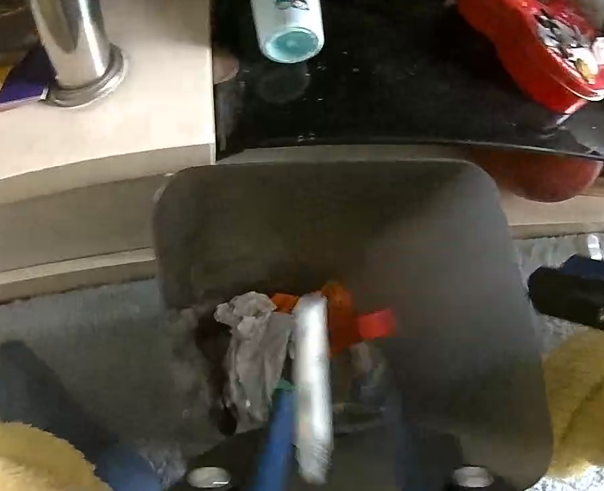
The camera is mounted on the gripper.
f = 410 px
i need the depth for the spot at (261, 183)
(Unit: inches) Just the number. 7.7
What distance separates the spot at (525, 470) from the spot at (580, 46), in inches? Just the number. 13.5
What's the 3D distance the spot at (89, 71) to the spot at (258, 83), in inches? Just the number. 4.0
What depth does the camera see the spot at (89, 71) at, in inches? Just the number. 7.6
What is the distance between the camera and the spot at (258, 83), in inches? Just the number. 9.3
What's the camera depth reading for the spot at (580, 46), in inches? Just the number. 10.7
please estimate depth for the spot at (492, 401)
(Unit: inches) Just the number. 7.4
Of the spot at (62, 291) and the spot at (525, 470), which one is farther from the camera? spot at (62, 291)
